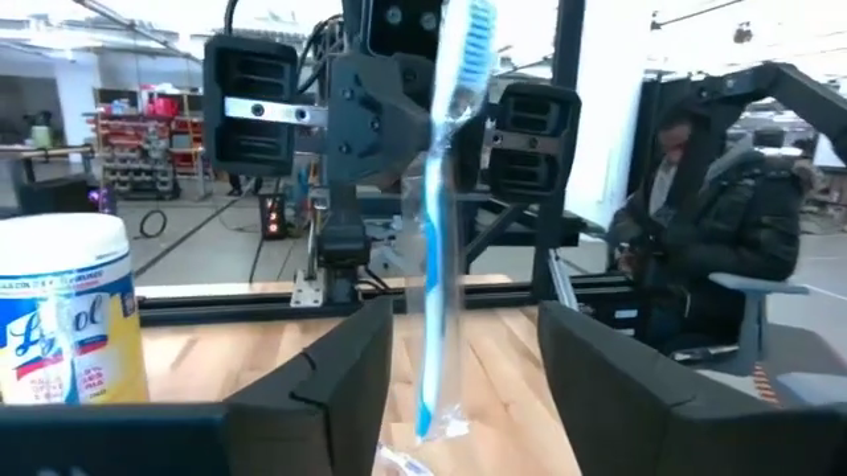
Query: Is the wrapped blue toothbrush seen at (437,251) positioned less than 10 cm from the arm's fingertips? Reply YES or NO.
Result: YES
